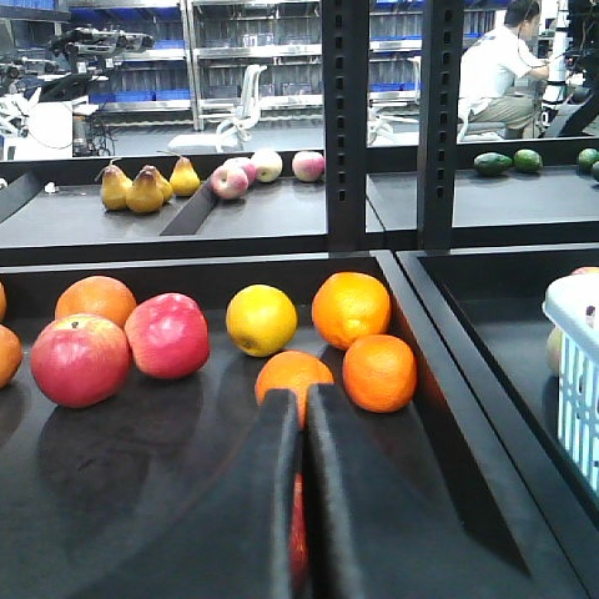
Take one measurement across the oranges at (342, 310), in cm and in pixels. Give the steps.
True span ~ 9.5 cm
Edge pixels: (313, 323), (388, 291)
Span in the image = sqrt((388 - 313)**2 + (323 - 291)**2) = 82 px
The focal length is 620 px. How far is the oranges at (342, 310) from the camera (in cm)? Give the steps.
Depth = focal length * true span / span in the image = 620 * 9.5 / 82 = 71.8 cm
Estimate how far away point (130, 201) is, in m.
1.314
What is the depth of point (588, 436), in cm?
47.8
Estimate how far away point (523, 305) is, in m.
0.843
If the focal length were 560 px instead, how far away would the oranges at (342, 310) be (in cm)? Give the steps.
Depth = focal length * true span / span in the image = 560 * 9.5 / 82 = 64.9 cm
